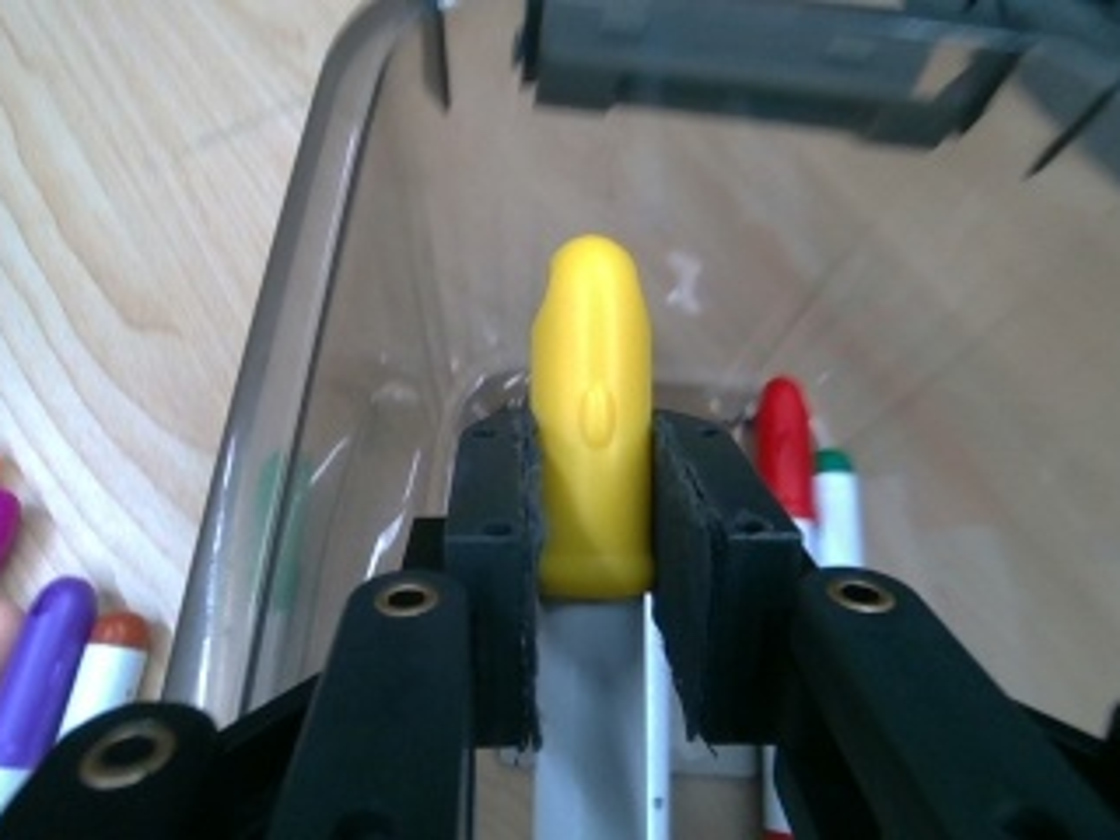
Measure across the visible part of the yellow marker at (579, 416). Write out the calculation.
Physical span: about 1.6 cm
Opposite edges: (537, 417), (649, 415)
Apparent span = sqrt((649 - 537)^2 + (417 - 415)^2) = 112 px
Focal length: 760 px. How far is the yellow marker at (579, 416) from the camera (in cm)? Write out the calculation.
Distance = focal length * physical span / apparent span = 760 * 1.6 / 112 = 10.9 cm
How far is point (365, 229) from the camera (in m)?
0.129
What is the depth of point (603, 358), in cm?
10.8
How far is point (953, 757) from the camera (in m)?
0.051
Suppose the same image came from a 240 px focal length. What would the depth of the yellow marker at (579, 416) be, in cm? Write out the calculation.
Distance = focal length * physical span / apparent span = 240 * 1.6 / 112 = 3.4 cm
